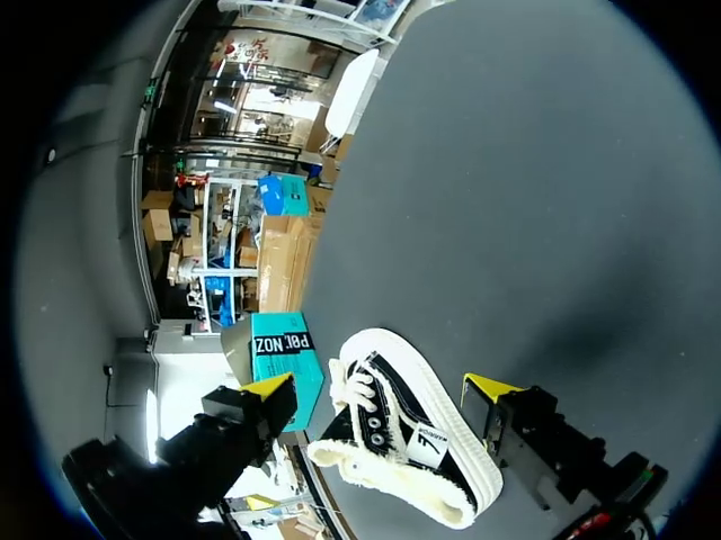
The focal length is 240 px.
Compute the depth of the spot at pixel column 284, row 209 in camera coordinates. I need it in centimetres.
117.6 cm
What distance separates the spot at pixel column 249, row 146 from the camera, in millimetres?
2108 mm
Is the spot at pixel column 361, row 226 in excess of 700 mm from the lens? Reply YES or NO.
NO
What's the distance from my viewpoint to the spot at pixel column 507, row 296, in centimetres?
16.8 cm
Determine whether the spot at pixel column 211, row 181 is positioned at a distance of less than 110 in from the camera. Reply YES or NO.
YES
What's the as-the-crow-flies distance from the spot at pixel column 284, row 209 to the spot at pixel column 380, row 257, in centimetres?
106.1 cm
